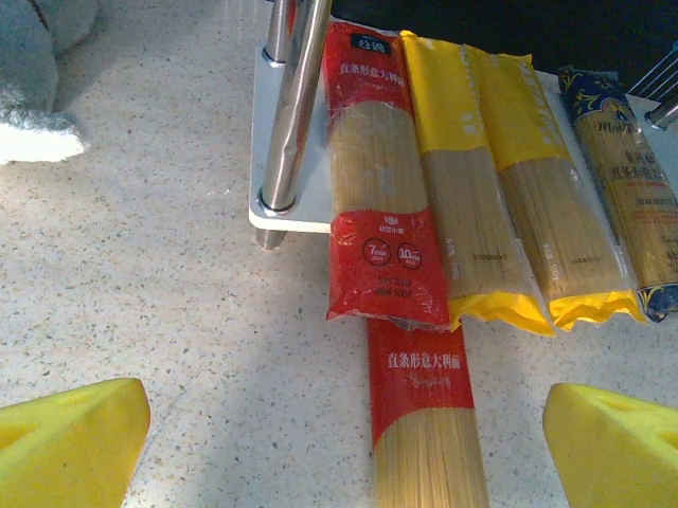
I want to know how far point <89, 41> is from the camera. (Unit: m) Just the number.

0.417

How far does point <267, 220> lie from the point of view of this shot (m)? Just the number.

0.310

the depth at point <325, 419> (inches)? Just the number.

12.4

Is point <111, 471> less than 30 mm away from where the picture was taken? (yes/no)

no

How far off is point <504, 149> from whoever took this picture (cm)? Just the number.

37.9

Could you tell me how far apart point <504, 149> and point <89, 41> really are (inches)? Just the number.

16.8

